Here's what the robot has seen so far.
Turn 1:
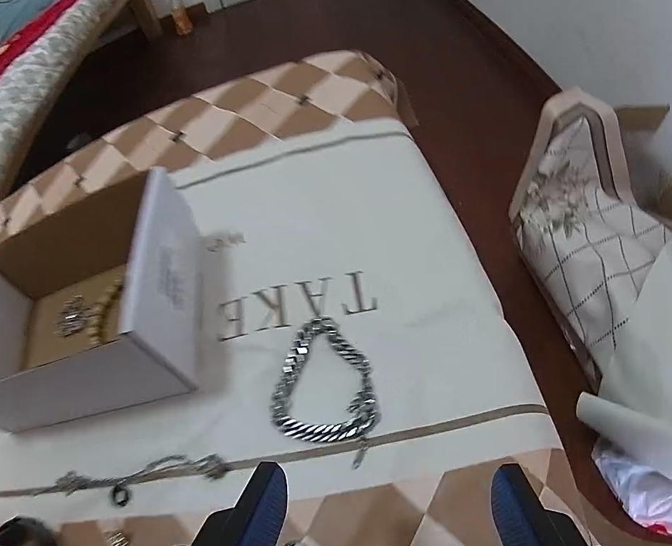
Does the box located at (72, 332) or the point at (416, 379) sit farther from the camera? the box located at (72, 332)
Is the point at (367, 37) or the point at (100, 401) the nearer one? the point at (100, 401)
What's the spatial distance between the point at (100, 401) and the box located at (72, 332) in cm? 8.7 cm
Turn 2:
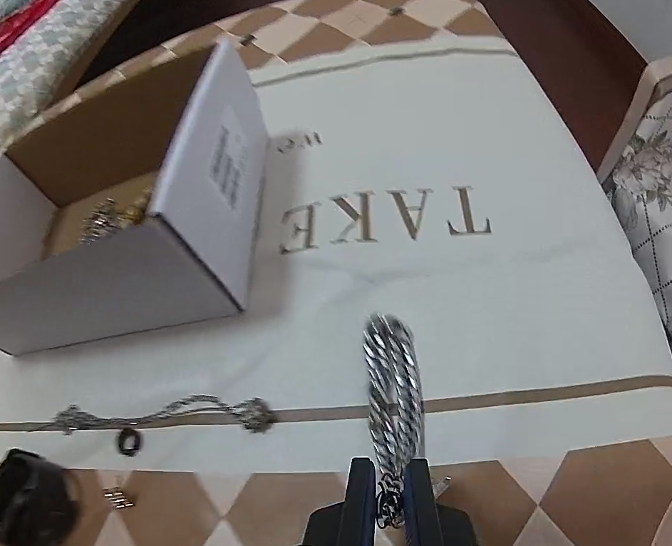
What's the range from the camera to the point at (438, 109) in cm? 23.3 cm
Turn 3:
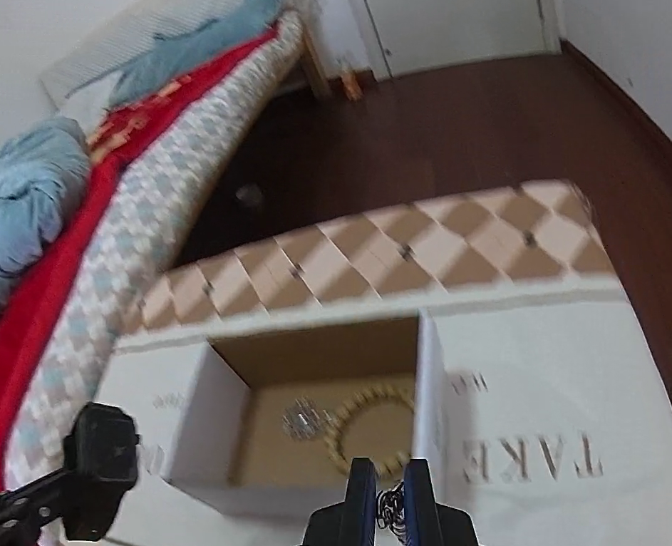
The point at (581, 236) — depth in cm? 36.9 cm
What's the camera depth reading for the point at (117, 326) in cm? 59.9 cm
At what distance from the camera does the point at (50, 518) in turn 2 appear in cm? 15.9 cm
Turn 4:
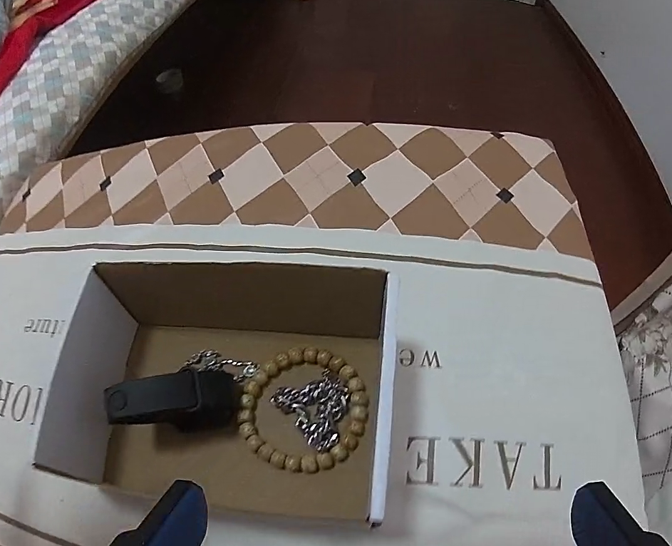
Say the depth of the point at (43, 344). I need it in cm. 28.6 cm
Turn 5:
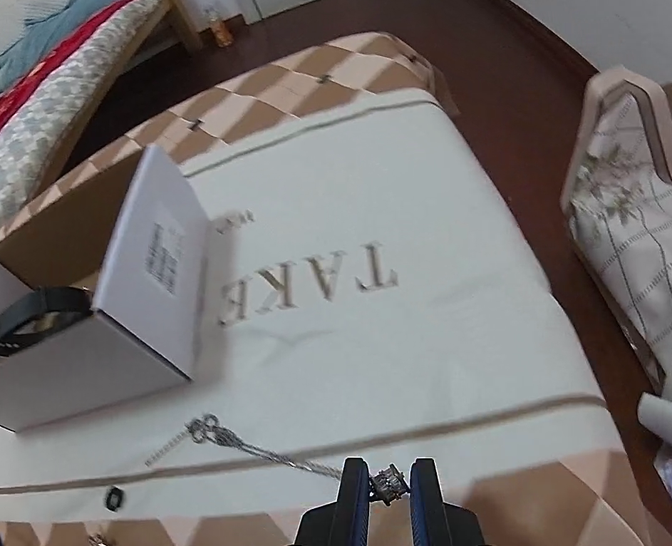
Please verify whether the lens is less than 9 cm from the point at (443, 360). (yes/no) no
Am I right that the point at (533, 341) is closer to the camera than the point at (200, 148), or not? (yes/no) yes
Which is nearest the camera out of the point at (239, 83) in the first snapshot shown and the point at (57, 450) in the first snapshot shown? the point at (57, 450) in the first snapshot shown
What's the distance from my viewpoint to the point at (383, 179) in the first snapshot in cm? 30.4 cm
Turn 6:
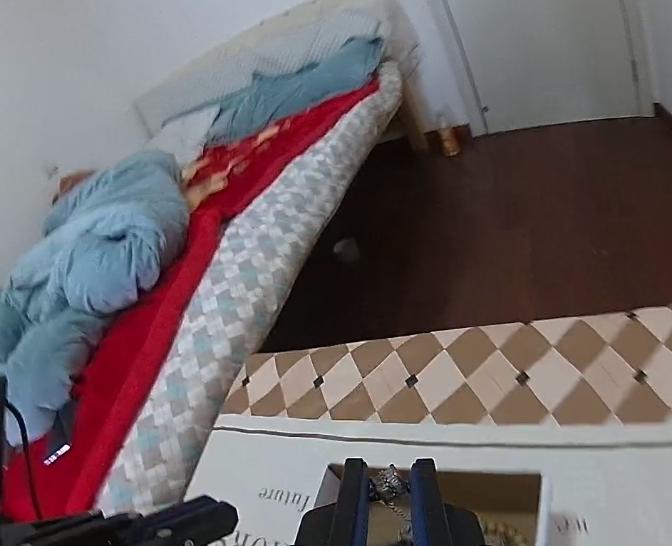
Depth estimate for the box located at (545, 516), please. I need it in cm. 22.5 cm
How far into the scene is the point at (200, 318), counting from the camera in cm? 72.8 cm
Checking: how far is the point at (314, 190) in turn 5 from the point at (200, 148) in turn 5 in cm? 14.0 cm
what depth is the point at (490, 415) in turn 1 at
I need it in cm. 20.0 cm
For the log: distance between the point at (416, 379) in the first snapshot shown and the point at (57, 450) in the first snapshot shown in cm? 24.0 cm
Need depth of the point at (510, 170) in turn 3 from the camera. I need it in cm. 121.7 cm
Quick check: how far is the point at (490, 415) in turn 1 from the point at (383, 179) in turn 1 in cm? 17.6 cm
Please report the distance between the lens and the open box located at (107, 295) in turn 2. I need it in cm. 17.0 cm
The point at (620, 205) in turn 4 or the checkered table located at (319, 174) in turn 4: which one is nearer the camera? the checkered table located at (319, 174) in turn 4
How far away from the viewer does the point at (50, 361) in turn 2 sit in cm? 21.2 cm
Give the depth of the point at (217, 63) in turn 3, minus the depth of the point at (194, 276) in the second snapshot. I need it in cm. 124.6 cm
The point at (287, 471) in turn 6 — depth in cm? 42.8 cm
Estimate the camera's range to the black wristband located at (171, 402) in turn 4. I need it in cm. 20.5 cm
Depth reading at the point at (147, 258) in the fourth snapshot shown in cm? 32.1 cm
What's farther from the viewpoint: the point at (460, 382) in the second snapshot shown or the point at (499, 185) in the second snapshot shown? the point at (499, 185) in the second snapshot shown
